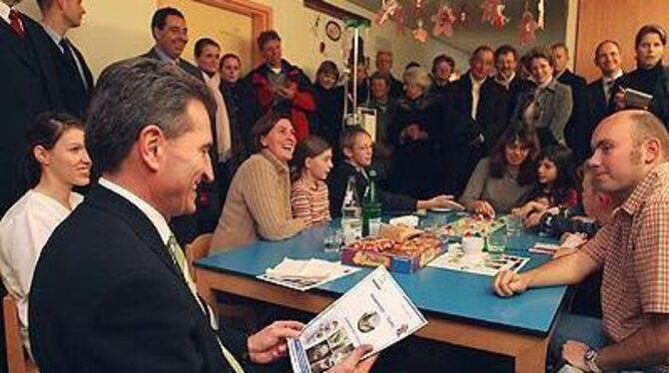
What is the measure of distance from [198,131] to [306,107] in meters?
3.21

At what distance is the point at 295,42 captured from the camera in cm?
512

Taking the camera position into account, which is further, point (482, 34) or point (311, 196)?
point (482, 34)

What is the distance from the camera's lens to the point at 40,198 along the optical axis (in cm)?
184

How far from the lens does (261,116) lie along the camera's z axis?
3.92 metres

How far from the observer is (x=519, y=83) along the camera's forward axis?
3.97 metres

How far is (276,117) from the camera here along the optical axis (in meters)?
2.69

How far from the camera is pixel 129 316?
2.54ft

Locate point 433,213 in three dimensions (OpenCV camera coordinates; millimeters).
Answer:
(529, 146, 3004)

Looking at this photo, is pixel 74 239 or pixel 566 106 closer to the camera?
pixel 74 239

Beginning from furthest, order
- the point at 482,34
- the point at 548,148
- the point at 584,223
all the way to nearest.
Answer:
the point at 482,34
the point at 548,148
the point at 584,223

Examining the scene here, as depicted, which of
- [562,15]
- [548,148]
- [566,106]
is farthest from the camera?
[562,15]

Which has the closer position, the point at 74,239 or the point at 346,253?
the point at 74,239

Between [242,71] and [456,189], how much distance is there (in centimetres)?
196

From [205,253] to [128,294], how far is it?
62.1 inches

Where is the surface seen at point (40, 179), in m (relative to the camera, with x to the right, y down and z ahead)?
(-1.04, -0.03, 2.00)

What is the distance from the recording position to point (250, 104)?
3936mm

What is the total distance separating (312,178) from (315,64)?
2920mm

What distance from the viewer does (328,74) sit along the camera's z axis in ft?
14.7

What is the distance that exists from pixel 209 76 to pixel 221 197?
2.53 ft

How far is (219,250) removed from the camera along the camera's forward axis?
2336 mm

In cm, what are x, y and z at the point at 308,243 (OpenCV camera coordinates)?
(-11, 23, 225)

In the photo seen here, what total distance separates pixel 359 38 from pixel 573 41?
1.71 m
